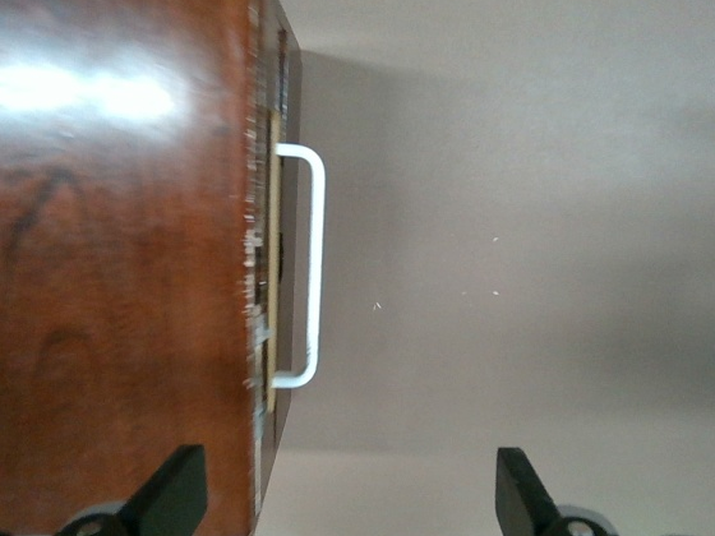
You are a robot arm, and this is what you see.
Please tell me the depth of the spot at pixel (111, 231) as seen from the camera. Reply in plain English.
=> It's roughly 0.274 m from the lens.
What's the distance to the point at (111, 181) from the camera position? Reply in plain English.
=> Its depth is about 0.269 m.
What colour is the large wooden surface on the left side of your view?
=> Reddish brown
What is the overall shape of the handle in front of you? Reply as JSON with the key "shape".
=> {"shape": "U-shaped"}
Identify whichever of the point at (398, 240) and the handle at pixel (316, 271) lies farther from the camera. Reply in plain English.
=> the point at (398, 240)
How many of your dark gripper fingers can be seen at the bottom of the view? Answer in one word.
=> Two
whats closer to the camera the point at (157, 4) or the point at (41, 405)
Reply in plain English.
=> The point at (157, 4) is closer.
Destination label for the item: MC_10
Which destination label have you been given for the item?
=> The destination label for the item is MC_10.
